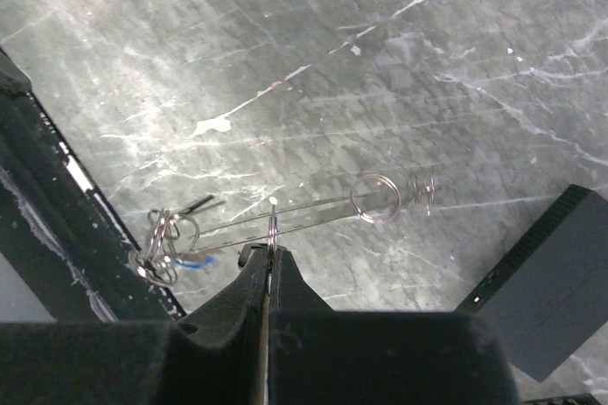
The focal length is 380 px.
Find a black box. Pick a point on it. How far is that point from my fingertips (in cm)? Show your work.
Where the fingertips would meet: pixel (274, 256), depth ≈ 14.9 cm
Black box: pixel (575, 268), depth ≈ 32.0 cm
Ahead = object depth - fingertip depth = 32.0 - 14.9 = 17.1 cm
Right of the fingertips ≈ 24.9 cm
Down from the fingertips ≈ 3.3 cm
Total distance = sqrt(ahead^2 + right^2 + down^2) = sqrt(17.1^2 + 24.9^2 + 3.3^2) = 30.4 cm
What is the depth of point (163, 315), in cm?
37.5
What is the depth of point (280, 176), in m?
0.334
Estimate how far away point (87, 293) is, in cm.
36.6
